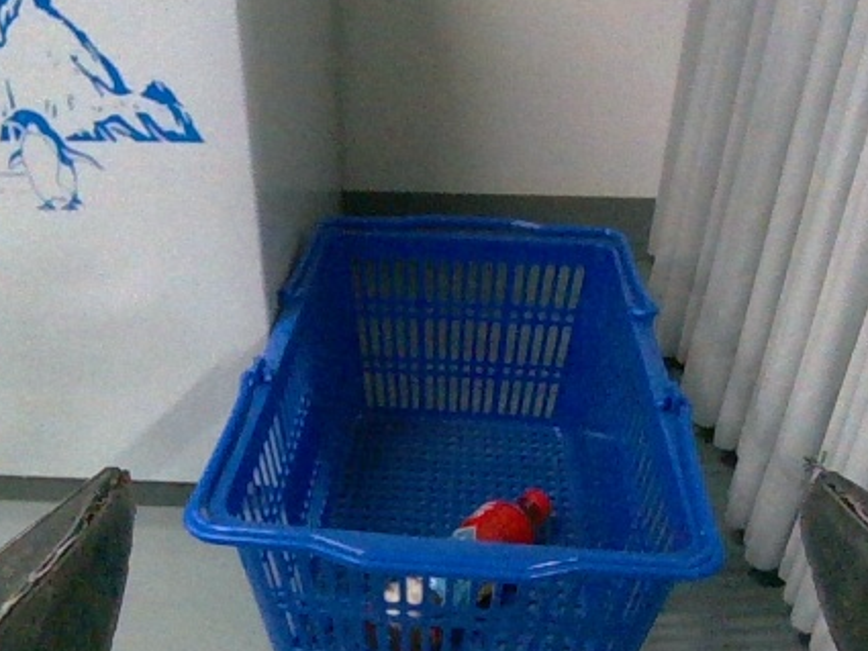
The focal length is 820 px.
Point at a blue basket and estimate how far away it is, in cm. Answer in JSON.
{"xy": [456, 364], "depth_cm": 93.8}
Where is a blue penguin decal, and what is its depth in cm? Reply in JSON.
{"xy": [41, 154], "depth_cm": 62.5}
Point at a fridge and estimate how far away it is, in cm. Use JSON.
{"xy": [37, 113], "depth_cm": 60.9}
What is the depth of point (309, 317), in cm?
75.2
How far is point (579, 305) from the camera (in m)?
0.884
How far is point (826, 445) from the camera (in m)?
0.681
